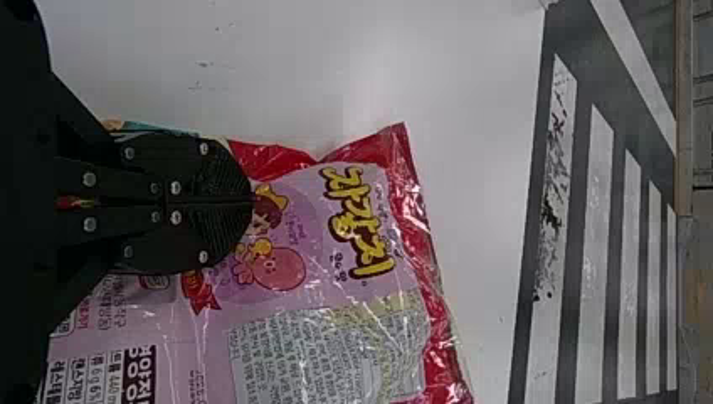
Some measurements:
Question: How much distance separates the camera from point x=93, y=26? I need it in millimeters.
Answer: 179 mm.

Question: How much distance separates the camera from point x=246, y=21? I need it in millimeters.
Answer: 226 mm.

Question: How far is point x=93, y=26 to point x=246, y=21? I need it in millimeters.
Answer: 81 mm.

